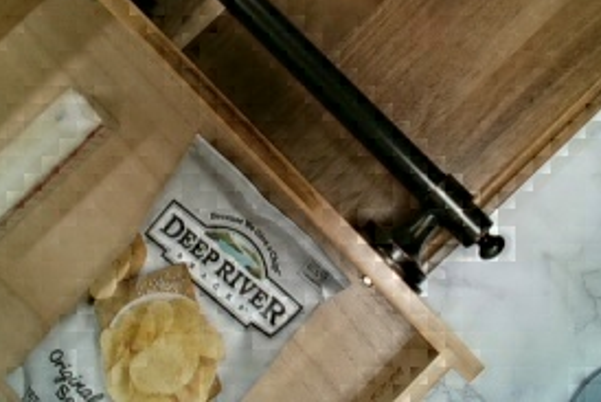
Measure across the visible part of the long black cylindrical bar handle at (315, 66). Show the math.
Physical size ≈ 2.0 cm
Edge pixels: (300, 82), (325, 57)
Apparent size = √((325 - 300)² + (82 - 57)²) = 35 px
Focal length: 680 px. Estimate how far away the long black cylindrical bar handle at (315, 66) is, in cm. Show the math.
Distance from the camera = focal length · physical size / apparent size = 680 · 2.0 / 35 = 38.9 cm
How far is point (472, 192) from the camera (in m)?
0.439
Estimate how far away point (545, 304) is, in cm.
44.1
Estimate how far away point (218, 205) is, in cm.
40.9
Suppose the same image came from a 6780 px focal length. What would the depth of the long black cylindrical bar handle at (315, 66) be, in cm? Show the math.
Distance from the camera = focal length · physical size / apparent size = 6780 · 2.0 / 35 = 387.4 cm
